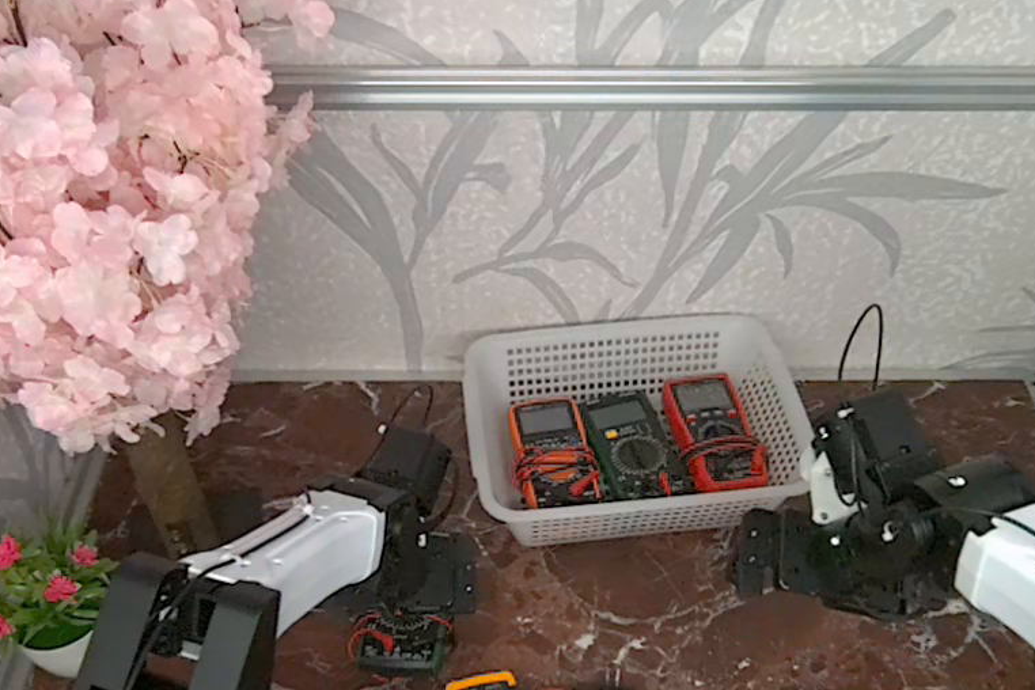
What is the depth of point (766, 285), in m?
1.18
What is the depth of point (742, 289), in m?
1.19
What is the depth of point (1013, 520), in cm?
58.2
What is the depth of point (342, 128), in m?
1.02
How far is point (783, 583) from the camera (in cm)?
75.8
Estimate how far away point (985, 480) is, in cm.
61.3
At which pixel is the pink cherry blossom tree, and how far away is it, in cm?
(40, 140), 53.8 cm
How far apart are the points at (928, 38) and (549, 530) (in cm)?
60.1
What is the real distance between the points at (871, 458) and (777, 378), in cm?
43.9
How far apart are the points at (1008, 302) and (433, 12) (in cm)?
74.9
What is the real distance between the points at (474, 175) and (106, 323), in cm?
53.3
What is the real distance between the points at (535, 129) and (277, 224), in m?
0.30
